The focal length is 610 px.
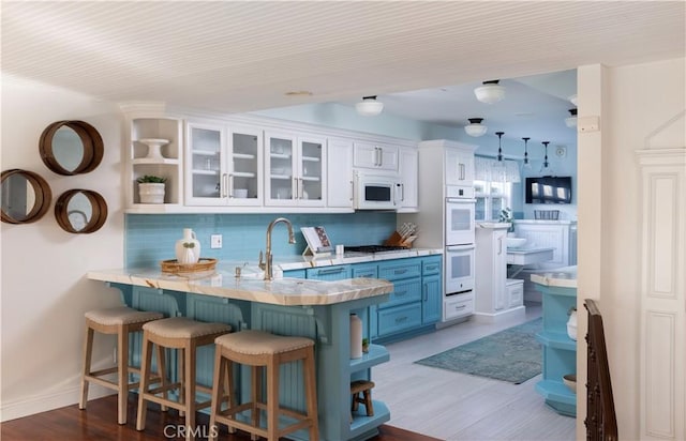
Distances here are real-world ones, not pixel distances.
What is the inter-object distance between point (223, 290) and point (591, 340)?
6.45 ft

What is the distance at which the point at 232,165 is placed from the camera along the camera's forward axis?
4.90 m

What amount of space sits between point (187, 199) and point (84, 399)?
1.55 metres

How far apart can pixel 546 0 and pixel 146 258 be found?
11.3ft

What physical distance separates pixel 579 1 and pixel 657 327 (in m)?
1.86

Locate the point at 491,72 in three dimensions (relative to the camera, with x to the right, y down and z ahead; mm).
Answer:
(838, -838, 3443)

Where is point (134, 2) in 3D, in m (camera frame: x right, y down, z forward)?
(-0.80, -0.84, 2.34)

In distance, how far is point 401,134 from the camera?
6801 mm

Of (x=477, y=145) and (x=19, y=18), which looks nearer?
(x=19, y=18)

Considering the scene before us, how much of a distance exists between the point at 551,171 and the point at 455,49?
24.3 ft

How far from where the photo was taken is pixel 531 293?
8.95 metres

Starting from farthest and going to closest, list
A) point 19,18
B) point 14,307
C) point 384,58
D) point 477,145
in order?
point 477,145, point 14,307, point 384,58, point 19,18

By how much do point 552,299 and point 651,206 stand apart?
1.23 meters

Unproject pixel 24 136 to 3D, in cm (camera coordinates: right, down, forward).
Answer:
(-206, -54, 394)

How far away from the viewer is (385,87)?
12.7 feet

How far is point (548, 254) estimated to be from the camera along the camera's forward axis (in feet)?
28.4

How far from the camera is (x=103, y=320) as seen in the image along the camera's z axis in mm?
4012

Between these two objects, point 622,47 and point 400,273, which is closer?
point 622,47

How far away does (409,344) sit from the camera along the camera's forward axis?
6.10m

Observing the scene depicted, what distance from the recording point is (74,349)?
4.27 m

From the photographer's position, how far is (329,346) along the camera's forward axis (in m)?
3.35

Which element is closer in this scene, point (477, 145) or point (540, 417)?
point (540, 417)

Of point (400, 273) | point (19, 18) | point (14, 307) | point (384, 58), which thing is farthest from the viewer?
point (400, 273)
